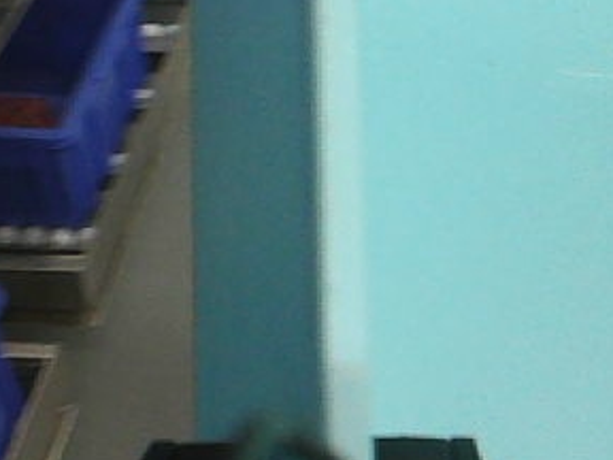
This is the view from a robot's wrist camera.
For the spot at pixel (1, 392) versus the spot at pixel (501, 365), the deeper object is the spot at pixel (1, 392).
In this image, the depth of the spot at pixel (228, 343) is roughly 15.1 centimeters.
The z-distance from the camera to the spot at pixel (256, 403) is 13.2 centimeters.
